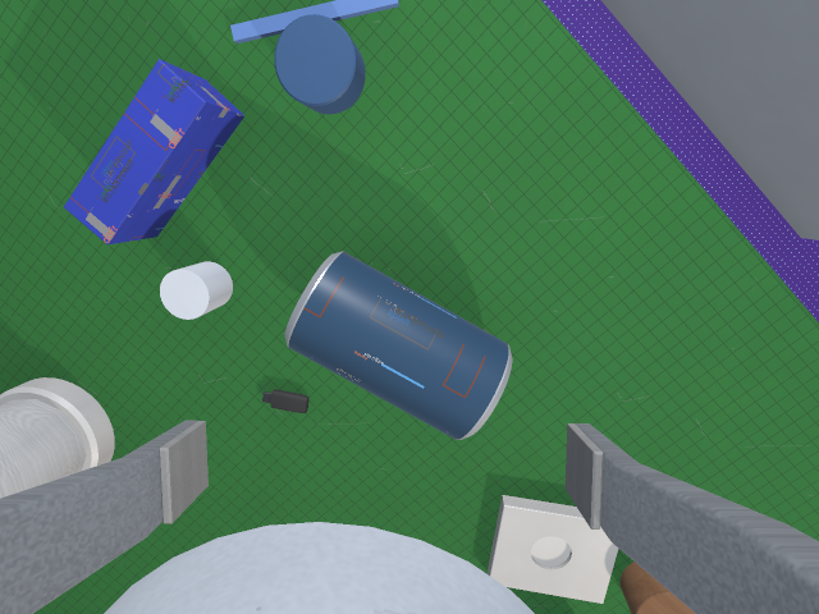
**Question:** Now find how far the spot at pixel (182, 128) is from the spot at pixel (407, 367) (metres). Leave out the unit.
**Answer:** 0.175

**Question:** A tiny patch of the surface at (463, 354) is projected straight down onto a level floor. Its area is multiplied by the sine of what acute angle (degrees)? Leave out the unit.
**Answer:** 48

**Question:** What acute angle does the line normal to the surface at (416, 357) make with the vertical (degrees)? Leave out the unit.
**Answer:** 18

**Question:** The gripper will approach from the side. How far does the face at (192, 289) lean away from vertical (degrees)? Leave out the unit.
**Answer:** 90

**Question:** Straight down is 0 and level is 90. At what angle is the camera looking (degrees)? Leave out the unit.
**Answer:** 15

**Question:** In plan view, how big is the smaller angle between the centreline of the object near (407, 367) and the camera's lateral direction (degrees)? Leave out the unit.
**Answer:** 29

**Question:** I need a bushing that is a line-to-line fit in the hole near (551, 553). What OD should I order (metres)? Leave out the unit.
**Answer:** 0.029

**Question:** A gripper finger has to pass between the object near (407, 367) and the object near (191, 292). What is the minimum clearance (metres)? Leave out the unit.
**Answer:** 0.055

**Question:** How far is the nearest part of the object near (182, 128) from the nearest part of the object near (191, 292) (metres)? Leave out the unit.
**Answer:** 0.031

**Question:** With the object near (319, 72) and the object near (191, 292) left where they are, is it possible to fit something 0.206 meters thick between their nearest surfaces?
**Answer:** nope

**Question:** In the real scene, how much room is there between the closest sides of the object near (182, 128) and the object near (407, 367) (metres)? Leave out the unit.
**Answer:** 0.099

